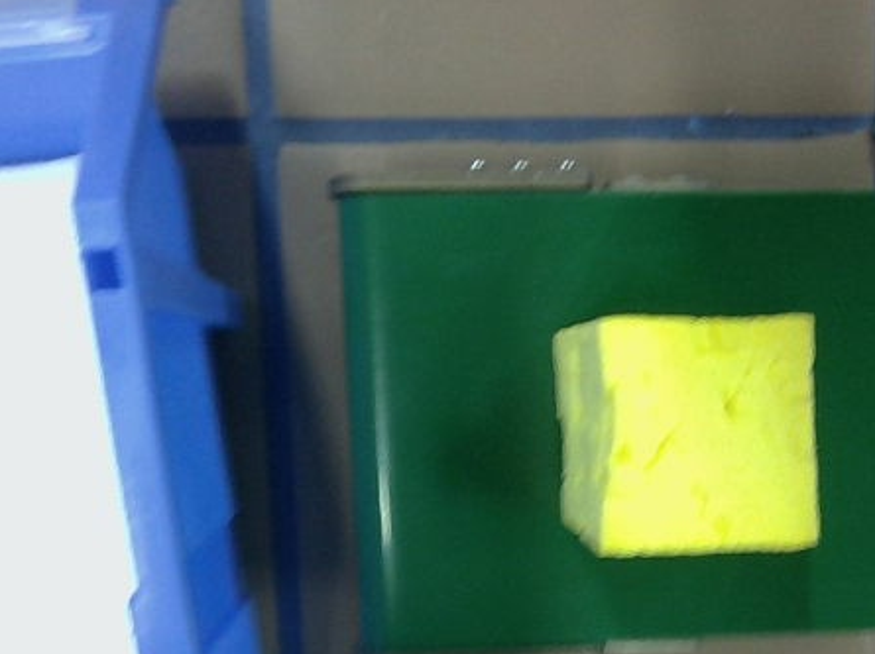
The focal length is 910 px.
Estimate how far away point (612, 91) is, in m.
0.348
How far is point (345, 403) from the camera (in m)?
0.355
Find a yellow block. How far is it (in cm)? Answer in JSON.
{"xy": [689, 435], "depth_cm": 25.4}
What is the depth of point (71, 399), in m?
0.314
